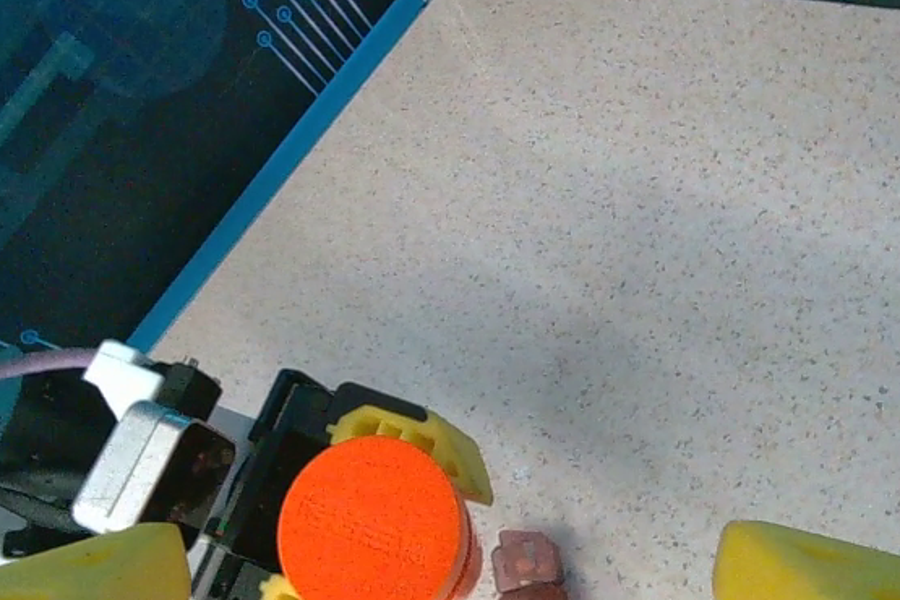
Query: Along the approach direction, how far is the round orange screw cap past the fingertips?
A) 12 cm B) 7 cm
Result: B
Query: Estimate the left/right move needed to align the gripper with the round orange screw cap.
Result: 2 cm left
